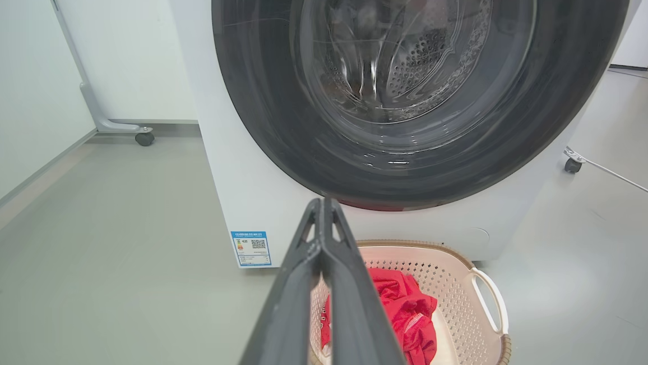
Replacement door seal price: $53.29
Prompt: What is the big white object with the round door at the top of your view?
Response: It is a front-loading washing machine.

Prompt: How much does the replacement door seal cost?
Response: $53.29

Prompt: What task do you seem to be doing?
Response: Handling laundry

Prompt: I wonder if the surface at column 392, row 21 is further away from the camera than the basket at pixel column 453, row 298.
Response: no

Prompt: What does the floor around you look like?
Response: It is a smooth, plain grey-green floor.

